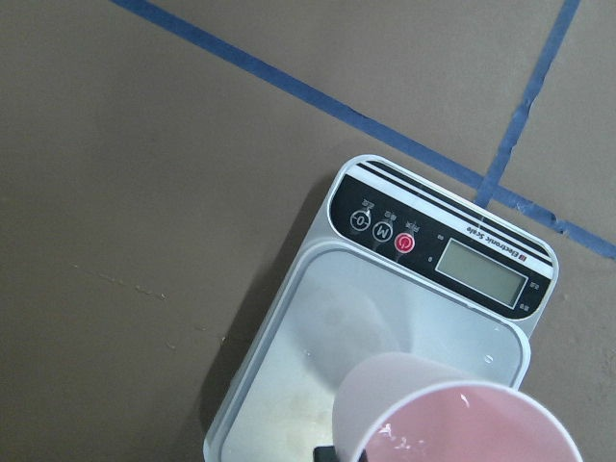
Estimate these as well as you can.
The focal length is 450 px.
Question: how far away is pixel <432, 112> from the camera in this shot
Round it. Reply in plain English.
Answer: Pixel <432, 112> sits about 0.28 metres away.

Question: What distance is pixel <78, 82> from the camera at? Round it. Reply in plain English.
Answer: Maybe 0.26 metres.

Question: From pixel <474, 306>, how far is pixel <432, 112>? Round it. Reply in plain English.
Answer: ~0.12 metres

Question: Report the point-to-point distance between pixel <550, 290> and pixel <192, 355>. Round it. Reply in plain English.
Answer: Straight line: 0.22 metres.

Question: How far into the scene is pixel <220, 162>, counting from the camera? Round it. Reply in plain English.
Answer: It's roughly 0.27 metres from the lens.

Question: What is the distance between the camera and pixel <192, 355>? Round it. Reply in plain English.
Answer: Around 0.27 metres.

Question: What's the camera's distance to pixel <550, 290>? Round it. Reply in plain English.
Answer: I'd say 0.28 metres.

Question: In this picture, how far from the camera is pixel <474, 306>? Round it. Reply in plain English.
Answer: Estimated at 0.27 metres.

